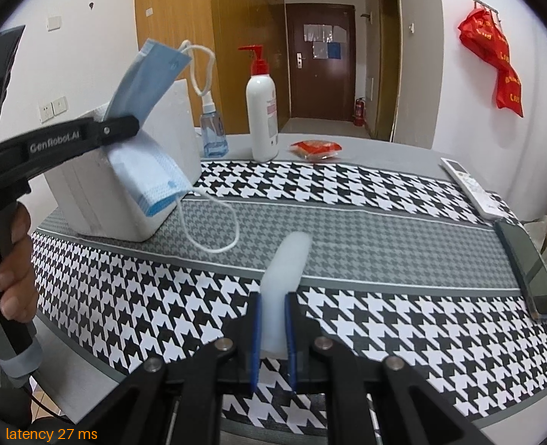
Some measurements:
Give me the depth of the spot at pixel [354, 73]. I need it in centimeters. 292 cm
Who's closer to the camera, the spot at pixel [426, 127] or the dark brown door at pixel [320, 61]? the spot at pixel [426, 127]
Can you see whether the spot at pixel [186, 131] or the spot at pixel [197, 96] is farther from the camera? the spot at pixel [197, 96]
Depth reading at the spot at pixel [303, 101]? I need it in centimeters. 341 cm
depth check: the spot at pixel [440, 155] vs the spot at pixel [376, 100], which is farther the spot at pixel [376, 100]
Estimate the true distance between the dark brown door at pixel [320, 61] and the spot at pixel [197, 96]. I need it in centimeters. 263 cm
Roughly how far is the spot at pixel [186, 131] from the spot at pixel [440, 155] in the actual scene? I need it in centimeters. 53 cm
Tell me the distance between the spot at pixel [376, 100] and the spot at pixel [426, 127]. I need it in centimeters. 158 cm
